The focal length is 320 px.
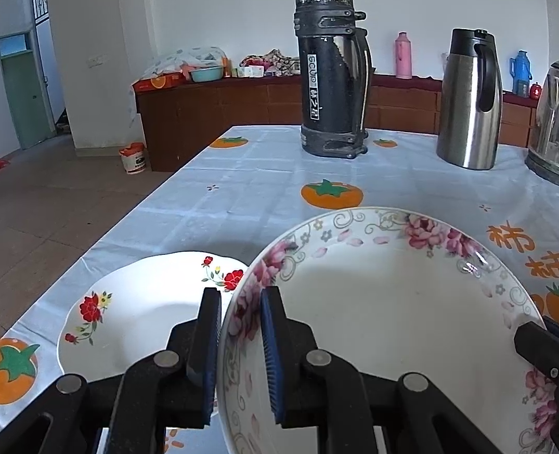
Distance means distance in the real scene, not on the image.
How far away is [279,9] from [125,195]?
2.007 meters

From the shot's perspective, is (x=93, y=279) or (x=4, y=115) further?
(x=4, y=115)

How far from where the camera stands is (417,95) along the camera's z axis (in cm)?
192.3

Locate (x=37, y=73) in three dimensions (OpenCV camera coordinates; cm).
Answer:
(-441.1, -286.6, 417.0)

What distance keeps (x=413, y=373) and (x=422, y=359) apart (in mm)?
84

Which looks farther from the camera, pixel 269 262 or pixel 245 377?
pixel 269 262

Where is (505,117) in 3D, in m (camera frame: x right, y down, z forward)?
(1.663, -0.746, 1.790)

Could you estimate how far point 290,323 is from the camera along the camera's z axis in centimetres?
10.2

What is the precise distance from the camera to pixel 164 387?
67 millimetres

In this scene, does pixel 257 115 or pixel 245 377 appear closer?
pixel 245 377

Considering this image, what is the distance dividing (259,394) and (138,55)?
3.298m

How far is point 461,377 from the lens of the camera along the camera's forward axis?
0.438 ft

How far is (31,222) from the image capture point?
208.4cm

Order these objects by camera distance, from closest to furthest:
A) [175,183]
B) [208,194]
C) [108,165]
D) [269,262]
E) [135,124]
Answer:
1. [269,262]
2. [208,194]
3. [175,183]
4. [135,124]
5. [108,165]

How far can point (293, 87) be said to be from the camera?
2.108 meters

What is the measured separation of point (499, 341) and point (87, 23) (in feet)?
12.810

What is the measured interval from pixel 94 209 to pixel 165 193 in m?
2.154

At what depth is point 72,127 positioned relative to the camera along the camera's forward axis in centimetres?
325.4

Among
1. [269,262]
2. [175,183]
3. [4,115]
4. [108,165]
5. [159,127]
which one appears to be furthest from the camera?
[4,115]

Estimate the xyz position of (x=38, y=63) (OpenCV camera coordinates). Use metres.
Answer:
(-4.361, -3.047, 4.083)

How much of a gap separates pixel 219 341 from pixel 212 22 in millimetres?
2926

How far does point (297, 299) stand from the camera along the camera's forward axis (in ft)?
0.481

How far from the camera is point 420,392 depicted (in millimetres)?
68
